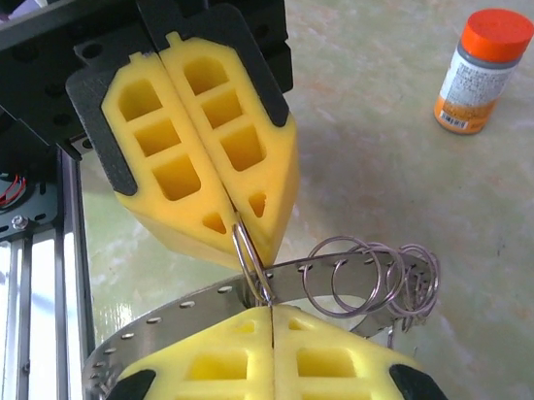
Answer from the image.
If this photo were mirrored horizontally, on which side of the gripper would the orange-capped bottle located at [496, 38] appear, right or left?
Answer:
Left
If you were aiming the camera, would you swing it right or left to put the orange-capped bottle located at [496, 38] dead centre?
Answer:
Right
